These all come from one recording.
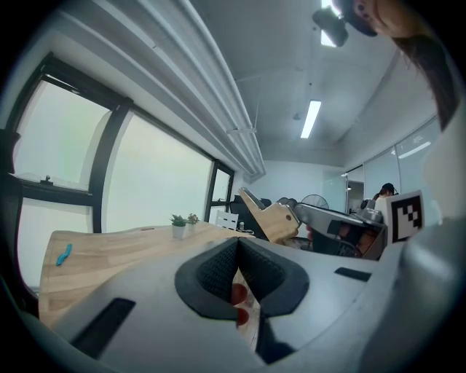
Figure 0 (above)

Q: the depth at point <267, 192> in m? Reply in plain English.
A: The z-distance from the camera to point <267, 192> is 3.44 meters.
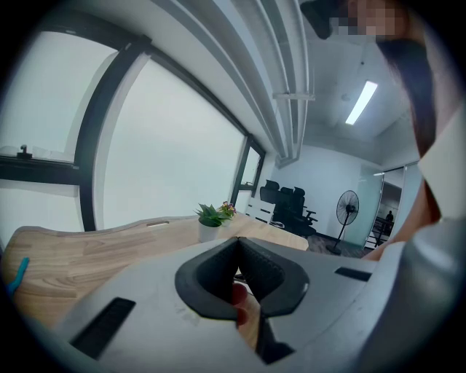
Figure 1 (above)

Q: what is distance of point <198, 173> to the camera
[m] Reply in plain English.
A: The distance between the lens and point <198, 173> is 1.12 meters.
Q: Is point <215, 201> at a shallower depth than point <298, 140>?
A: yes
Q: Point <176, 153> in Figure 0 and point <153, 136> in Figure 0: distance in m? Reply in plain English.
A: The actual distance between point <176, 153> in Figure 0 and point <153, 136> in Figure 0 is close to 0.37 meters.
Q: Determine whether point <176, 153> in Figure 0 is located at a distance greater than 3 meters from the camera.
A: no
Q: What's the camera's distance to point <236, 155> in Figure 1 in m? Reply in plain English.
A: The distance between the lens and point <236, 155> in Figure 1 is 1.64 meters.
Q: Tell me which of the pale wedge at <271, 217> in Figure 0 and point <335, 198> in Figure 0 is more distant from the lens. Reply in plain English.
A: Seen from the camera, of the pale wedge at <271, 217> in Figure 0 and point <335, 198> in Figure 0 the further one is point <335, 198> in Figure 0.
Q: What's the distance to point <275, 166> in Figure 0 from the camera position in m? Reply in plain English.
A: The range from the camera to point <275, 166> in Figure 0 is 3.50 meters.
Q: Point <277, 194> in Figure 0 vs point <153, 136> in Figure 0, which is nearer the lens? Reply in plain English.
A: Of point <153, 136> in Figure 0 and point <277, 194> in Figure 0, the one nearer the lens is point <153, 136> in Figure 0.
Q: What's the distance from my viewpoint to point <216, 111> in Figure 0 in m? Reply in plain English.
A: The depth of point <216, 111> in Figure 0 is 1.07 meters.
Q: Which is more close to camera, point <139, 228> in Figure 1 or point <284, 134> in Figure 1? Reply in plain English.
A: Of point <139, 228> in Figure 1 and point <284, 134> in Figure 1, nearest the camera position is point <139, 228> in Figure 1.
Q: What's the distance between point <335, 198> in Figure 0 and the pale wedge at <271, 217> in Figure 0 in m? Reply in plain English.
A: The pale wedge at <271, 217> in Figure 0 lies at a distance from point <335, 198> in Figure 0 of about 3.94 meters.
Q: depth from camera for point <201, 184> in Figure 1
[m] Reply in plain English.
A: Point <201, 184> in Figure 1 has a depth from the camera of 1.21 meters.
